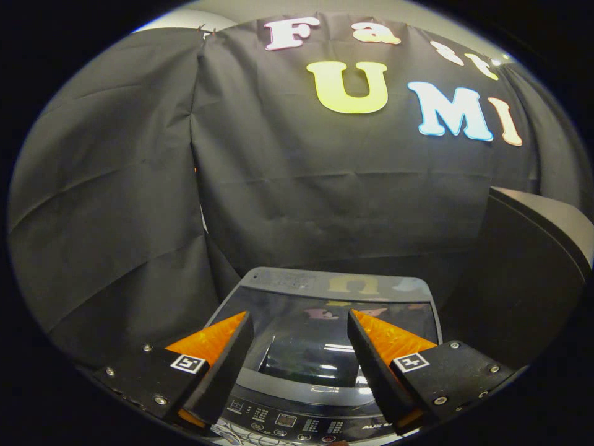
Q: In terms of distance to the camera, which is greater: pixel (x=450, y=331) or pixel (x=301, y=80)?
A: Pixel (x=450, y=331)
Q: Let me know the depth of the black cloth backdrop at (x=305, y=204).
A: 74.7 centimetres
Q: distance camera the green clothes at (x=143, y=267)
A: I don't see the green clothes anywhere in the frame.
